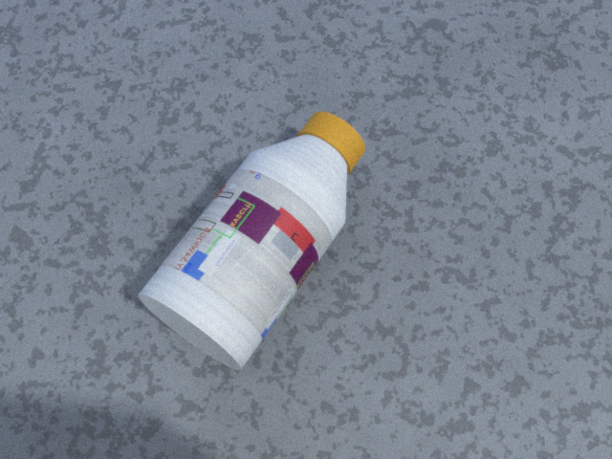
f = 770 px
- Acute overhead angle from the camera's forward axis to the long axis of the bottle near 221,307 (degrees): 34
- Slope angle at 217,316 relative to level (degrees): 27
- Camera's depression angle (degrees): 67
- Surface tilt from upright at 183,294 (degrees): 81
